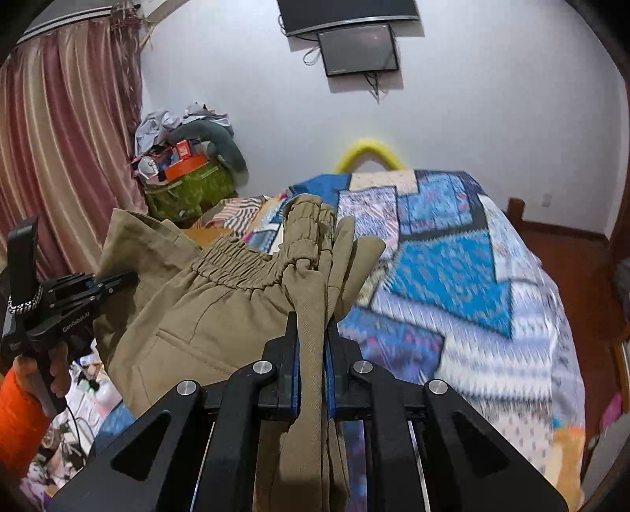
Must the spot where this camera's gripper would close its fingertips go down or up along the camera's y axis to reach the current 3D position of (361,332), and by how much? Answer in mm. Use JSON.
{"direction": "down", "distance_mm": 58}

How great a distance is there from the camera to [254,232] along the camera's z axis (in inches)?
27.12

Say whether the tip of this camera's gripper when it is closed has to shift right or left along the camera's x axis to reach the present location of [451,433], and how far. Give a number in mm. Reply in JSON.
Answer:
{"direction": "right", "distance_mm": 36}

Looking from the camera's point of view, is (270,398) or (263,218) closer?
(270,398)

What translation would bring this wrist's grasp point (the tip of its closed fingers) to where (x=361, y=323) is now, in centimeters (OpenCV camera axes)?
(7.0, 4.8, 18.7)

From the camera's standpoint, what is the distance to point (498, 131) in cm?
91.0

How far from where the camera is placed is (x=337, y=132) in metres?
1.290

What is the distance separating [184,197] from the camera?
1394 millimetres

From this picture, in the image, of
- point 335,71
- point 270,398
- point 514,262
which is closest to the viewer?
point 270,398

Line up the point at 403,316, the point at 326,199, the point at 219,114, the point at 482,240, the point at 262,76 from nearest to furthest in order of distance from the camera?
the point at 403,316 → the point at 482,240 → the point at 326,199 → the point at 262,76 → the point at 219,114

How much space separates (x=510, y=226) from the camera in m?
0.406

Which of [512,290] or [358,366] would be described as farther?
[512,290]

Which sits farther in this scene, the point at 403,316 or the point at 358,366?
the point at 403,316

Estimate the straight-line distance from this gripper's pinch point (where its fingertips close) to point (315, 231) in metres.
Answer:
0.057

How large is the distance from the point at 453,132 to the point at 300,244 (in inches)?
55.08

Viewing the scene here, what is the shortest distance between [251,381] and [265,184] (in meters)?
1.737

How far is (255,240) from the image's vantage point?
656mm

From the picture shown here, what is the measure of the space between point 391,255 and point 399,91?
1.103m

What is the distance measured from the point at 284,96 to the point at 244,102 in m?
0.293

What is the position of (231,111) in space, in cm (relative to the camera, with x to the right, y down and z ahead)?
(-52.4, -102.0, 137.5)

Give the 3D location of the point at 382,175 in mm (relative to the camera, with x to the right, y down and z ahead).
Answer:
(227, -260, 690)

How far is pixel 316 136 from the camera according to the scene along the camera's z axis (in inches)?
52.86

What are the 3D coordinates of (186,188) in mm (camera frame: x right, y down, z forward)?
(-766, -452, 1345)

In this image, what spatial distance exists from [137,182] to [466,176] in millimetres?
2014

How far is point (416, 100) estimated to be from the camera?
3.298 ft

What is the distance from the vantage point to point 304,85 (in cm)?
114.8

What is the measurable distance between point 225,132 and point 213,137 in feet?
0.288
